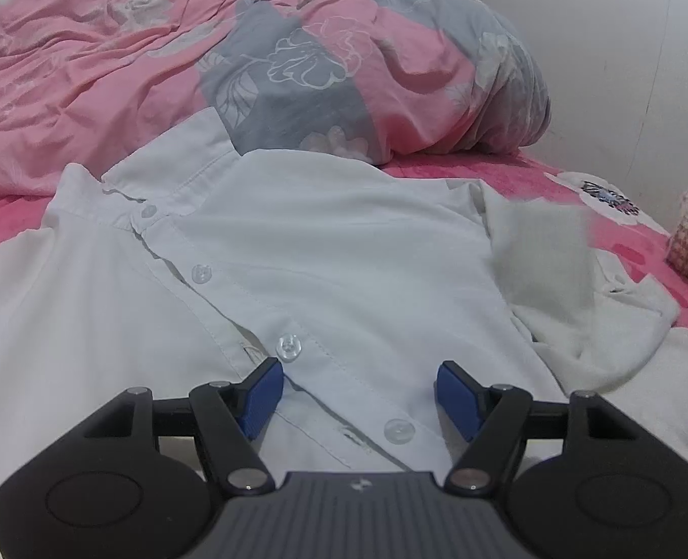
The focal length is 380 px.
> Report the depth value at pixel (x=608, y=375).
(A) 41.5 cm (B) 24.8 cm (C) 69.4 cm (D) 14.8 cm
(D)
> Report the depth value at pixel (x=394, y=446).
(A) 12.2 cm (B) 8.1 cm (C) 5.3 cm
(A)
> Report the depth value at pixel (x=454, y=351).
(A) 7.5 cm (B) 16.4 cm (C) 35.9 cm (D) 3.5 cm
(B)
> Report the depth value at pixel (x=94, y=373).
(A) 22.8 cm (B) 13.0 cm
(B)
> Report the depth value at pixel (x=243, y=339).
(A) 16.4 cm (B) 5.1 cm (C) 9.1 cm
(A)
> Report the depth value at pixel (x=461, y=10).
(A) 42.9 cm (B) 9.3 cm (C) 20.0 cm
(A)
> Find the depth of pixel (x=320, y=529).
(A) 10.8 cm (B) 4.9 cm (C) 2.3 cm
(B)
